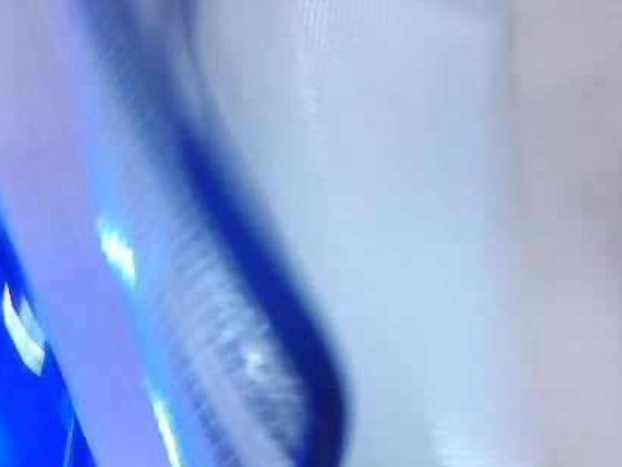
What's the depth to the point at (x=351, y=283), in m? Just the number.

0.324

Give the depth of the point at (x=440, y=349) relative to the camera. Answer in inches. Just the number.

13.1

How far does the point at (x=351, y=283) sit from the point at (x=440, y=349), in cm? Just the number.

5.6

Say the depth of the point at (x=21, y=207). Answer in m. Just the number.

0.304

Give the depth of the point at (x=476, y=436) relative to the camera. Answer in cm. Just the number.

33.1

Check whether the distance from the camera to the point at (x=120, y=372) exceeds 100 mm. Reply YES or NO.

YES

